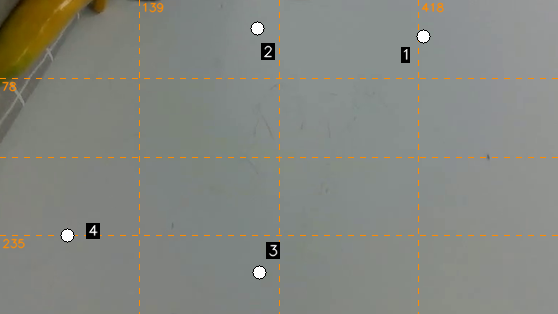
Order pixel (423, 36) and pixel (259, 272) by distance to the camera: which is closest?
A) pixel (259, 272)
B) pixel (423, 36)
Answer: A
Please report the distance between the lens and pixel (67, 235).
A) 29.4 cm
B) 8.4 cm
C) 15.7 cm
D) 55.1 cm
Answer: D
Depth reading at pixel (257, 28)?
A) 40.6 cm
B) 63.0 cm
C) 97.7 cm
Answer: B
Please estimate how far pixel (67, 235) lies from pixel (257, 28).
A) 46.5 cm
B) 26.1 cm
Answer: B
